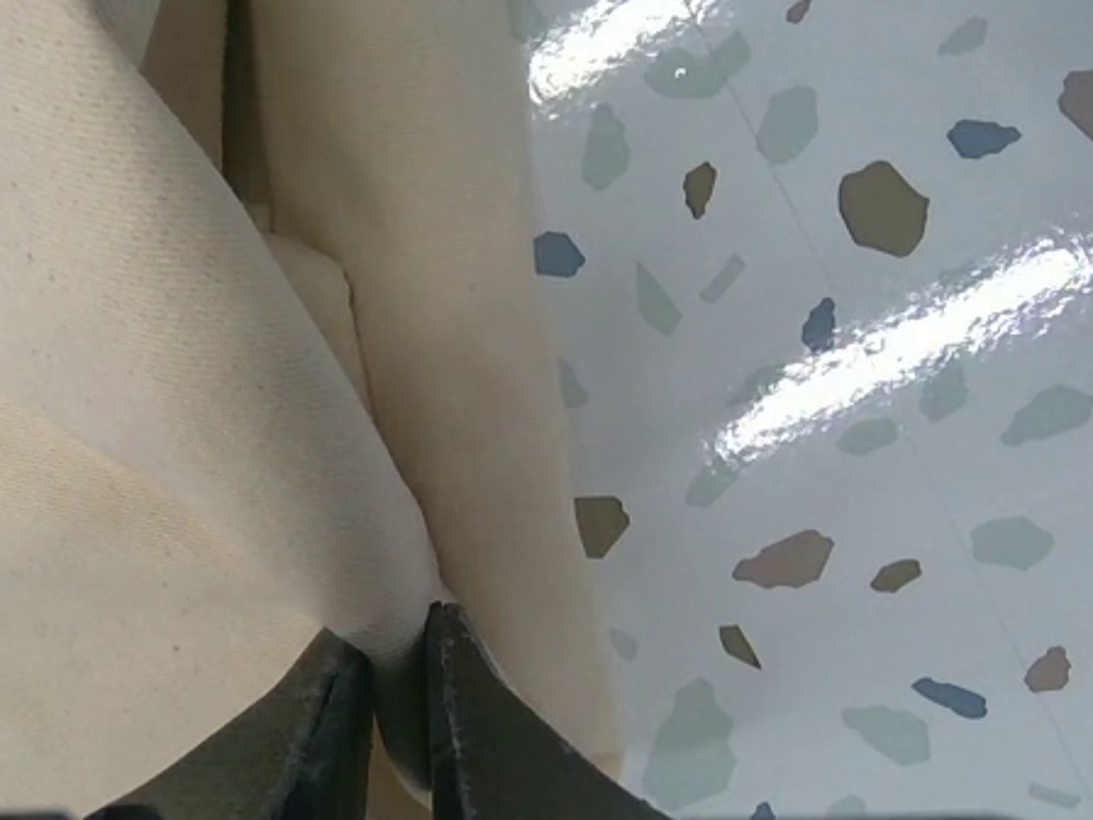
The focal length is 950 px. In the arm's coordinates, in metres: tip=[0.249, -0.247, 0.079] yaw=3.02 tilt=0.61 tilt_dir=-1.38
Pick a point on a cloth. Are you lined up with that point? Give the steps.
Cloth: pixel (32, 464)
Spot straight below the gripper: (404, 619)
Gap right in the image ≈ -0.076 m
Gap up in the image ≈ 0.015 m
Image right, in the arm's axes = (cos(yaw), sin(yaw)) = (cos(3.02), sin(3.02)) = (-0.993, 0.121)
Image up, in the arm's axes = (-sin(yaw), cos(yaw)) = (-0.121, -0.993)
Move = gap right × image right + gap up × image up = -0.076 × (-0.993, 0.121) + 0.015 × (-0.121, -0.993) = (0.074, -0.024) m
Target = tip + move = (0.249, -0.247) + (0.074, -0.024) = (0.323, -0.271) m
Distance to move = √(0.074² + (-0.024)²) = 0.078 m
Lined up (within 0.02 m)? 0.078 ≥ 0.02, so no
